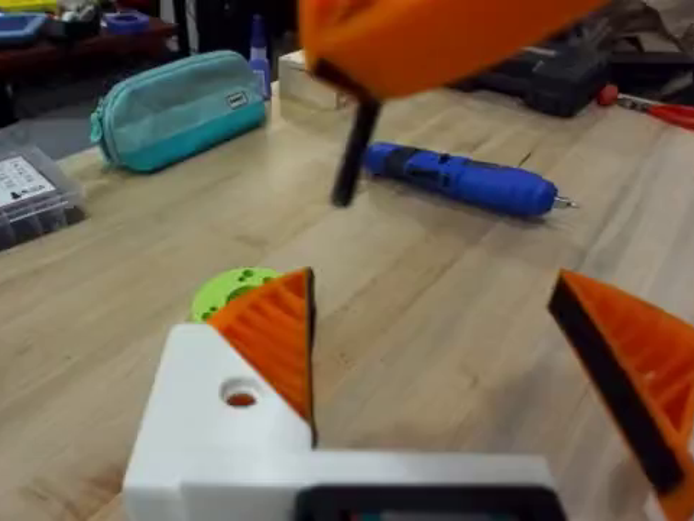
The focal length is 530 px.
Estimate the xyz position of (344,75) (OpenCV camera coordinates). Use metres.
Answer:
(0.000, -0.030, 0.086)

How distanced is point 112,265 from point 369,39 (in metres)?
0.44

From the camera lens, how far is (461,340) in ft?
1.36

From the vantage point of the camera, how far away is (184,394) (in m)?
0.12

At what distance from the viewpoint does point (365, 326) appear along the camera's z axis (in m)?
0.42

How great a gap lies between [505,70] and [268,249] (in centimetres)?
53.3

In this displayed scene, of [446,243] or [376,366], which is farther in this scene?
[446,243]

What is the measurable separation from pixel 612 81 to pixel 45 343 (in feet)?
2.99

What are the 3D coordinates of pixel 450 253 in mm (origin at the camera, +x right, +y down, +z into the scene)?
(97, -6, 505)

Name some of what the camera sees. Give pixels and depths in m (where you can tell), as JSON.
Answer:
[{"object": "teal pouch", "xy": [174, 107], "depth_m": 0.607}, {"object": "screw", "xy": [353, 145]}]

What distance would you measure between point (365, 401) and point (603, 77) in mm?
720

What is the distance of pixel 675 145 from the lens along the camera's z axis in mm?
739

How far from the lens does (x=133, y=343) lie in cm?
38.4

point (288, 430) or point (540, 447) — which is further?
point (540, 447)

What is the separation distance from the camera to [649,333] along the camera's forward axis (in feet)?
0.42

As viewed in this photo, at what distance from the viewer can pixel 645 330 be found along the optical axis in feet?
0.42

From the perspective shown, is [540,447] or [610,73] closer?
[540,447]

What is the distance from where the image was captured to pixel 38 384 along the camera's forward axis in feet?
1.14
